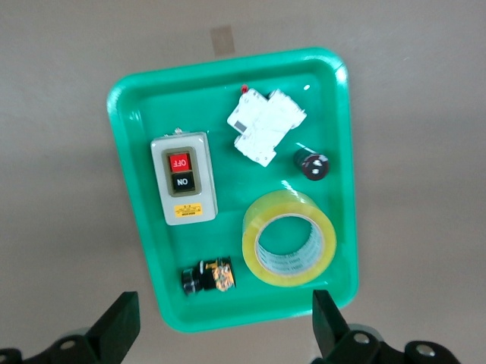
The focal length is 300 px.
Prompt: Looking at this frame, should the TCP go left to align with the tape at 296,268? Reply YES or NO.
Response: NO

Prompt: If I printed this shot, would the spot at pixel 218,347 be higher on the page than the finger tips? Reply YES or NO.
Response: NO.

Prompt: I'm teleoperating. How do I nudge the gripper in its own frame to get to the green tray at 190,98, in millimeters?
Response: 54 mm left, 147 mm up, 191 mm forward.

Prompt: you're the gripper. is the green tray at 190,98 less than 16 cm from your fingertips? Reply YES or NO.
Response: NO

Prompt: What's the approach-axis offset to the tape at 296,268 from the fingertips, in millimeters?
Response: Approximately 199 mm.

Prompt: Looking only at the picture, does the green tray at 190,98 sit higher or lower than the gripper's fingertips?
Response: Higher.

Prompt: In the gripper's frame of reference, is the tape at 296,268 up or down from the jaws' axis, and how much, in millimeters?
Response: 60 mm down.

